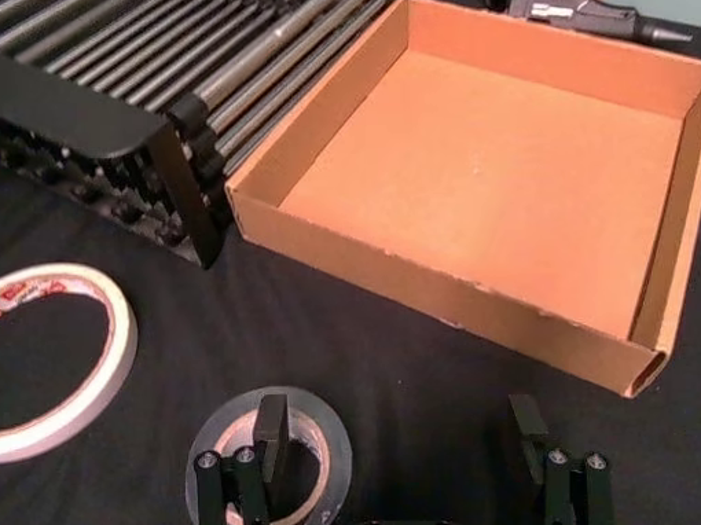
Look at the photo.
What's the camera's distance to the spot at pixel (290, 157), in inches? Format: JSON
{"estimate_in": 12}
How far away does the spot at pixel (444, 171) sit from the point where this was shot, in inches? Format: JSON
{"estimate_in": 12}
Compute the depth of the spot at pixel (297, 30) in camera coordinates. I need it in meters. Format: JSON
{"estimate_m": 0.28}
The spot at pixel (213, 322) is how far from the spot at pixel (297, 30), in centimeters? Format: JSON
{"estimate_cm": 15}
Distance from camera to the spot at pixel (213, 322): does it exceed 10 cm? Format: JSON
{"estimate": true}
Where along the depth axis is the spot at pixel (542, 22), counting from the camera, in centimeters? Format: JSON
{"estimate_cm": 37}
